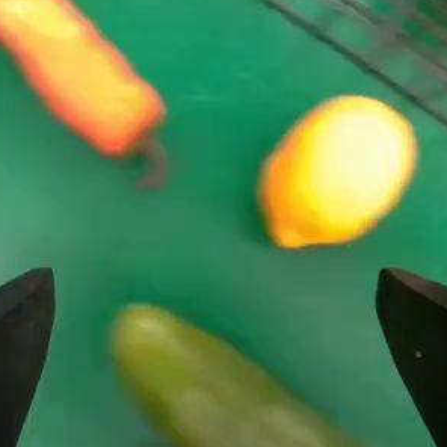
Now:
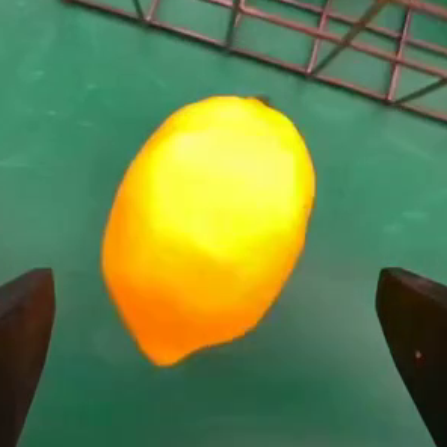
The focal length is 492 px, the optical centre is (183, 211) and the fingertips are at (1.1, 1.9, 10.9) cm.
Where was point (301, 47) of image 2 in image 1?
[415, 78]
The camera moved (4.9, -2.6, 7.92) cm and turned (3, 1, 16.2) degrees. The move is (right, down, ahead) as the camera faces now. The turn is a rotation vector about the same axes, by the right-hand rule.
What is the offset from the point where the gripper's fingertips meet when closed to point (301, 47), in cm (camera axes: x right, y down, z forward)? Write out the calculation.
Same point in image 1: (415, 78)
Lens distortion: small
Without the rotation = (415, 78) rotated by (-3, -1, -16.2) degrees = (360, 49)
Disparity in x = 360 - 301 = 59 px
Pixels from centre = 360 - 183 = 177 px
Depth = (focal length * move right - pixels from centre * move ahead) / disparity = (492 * 4.9 - 177 * 7.92) / 59 = (2410.8 - 1401.84) / 59 = 1008.96 / 59 = 17.1 cm
Right of the camera = (x - centre x) * depth / focal length = (301 - 183) * 17.1 / 492 = 4.1 cm
Down from the camera = (y - centre y) * depth / focal length = (47 - 211) * 17.1 / 492 = -5.7 cm
Offset = (right, down, depth) - fingertips = (4.1, -5.7, 17.1) - (1.1, 1.9, 10.9) = (3.0, -7.6, 6.2) cm
Between the fingers? no
